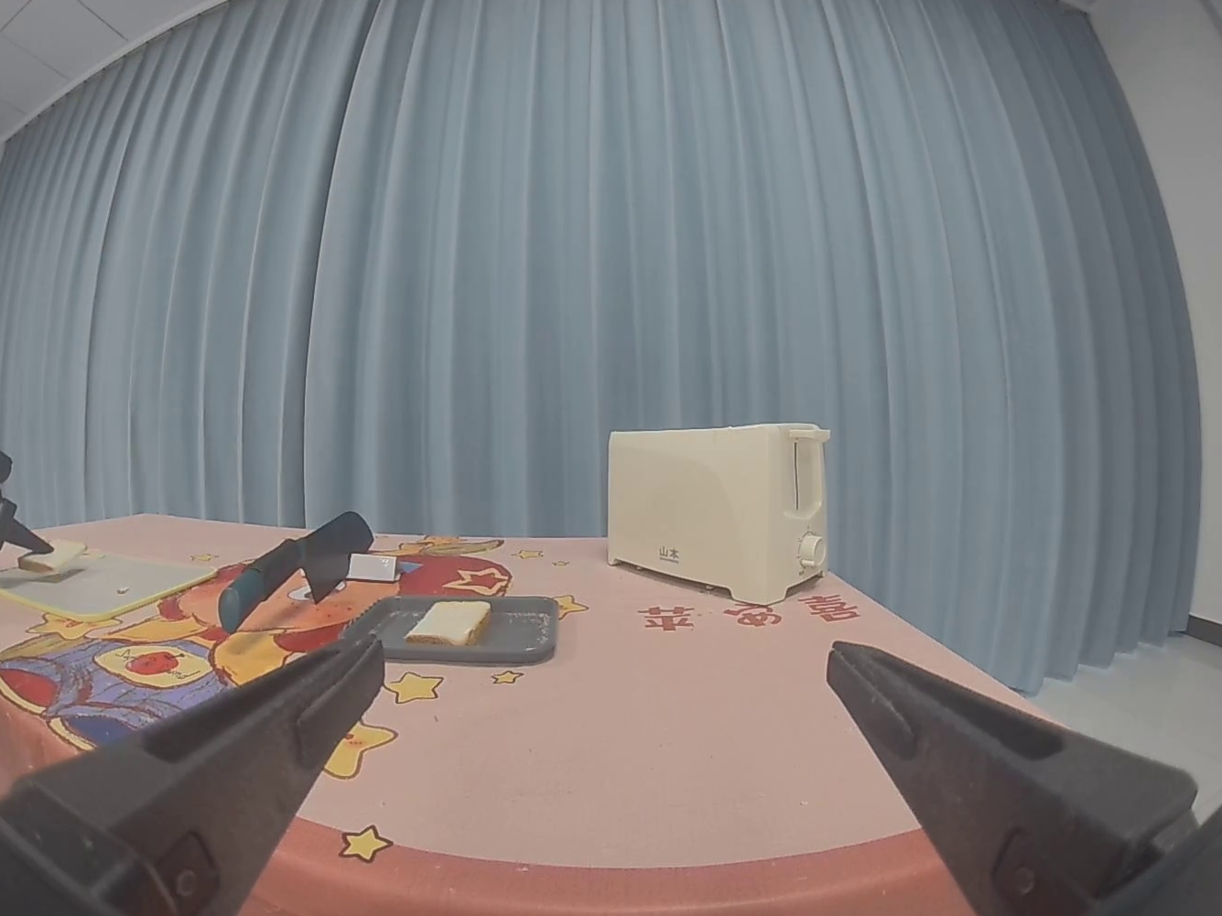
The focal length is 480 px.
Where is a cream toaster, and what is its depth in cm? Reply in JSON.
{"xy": [722, 509], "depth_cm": 42.0}
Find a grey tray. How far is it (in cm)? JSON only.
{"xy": [521, 635], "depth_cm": 33.1}
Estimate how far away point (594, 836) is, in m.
0.15
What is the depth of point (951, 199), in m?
1.17
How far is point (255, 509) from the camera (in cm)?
121.1
